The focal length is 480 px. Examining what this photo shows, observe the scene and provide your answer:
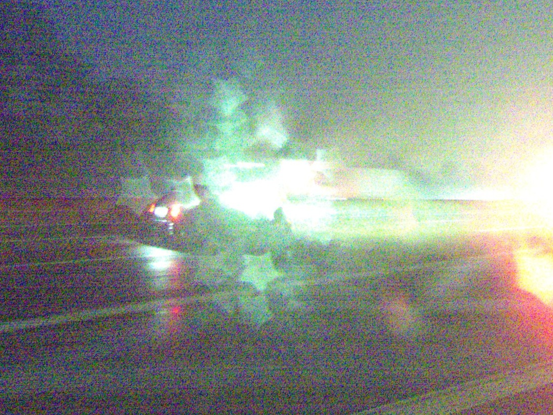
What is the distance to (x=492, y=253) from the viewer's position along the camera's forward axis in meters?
11.1

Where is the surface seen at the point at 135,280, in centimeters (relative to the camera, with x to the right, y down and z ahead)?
(-211, 105, 737)

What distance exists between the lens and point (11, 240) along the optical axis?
11.3 m

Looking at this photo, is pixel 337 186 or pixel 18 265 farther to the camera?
pixel 337 186

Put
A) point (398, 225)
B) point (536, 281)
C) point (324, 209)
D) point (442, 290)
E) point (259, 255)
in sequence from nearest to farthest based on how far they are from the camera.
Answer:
point (442, 290), point (536, 281), point (259, 255), point (398, 225), point (324, 209)

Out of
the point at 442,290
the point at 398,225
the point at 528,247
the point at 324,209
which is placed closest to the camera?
the point at 442,290

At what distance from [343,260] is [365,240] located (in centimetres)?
322

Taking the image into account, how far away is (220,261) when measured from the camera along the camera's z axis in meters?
9.29

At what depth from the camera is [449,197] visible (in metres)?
31.8

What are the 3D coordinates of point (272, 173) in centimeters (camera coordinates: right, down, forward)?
(-26, -258, 3867)

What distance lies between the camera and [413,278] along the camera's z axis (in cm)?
801

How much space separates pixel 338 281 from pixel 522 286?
2.85 m

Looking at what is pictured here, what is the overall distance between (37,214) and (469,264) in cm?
1379

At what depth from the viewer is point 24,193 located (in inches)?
744

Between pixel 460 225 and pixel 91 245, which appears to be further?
pixel 460 225

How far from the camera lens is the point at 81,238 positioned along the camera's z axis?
37.5ft

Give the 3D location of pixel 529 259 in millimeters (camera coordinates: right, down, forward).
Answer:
(5508, 1085, 10283)

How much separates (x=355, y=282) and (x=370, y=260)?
2.07 metres

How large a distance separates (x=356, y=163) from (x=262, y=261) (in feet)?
123

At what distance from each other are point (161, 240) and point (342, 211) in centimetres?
1474

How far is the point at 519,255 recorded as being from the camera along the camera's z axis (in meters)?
10.9

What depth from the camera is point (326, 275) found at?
7.96m
